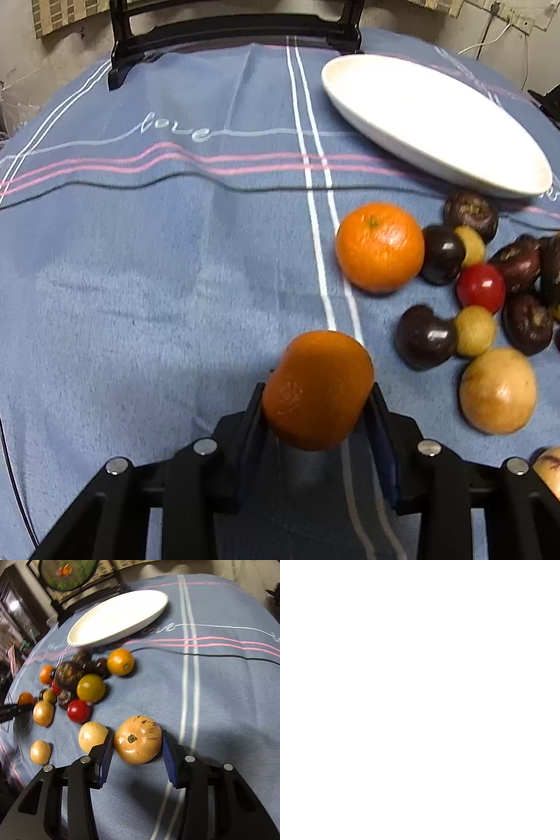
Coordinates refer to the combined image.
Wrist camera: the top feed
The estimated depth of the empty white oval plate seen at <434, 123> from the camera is 257 millimeters.
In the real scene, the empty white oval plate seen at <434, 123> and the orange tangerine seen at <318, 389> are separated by 304 millimeters, point to point.
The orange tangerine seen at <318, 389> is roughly 33 millimeters across.
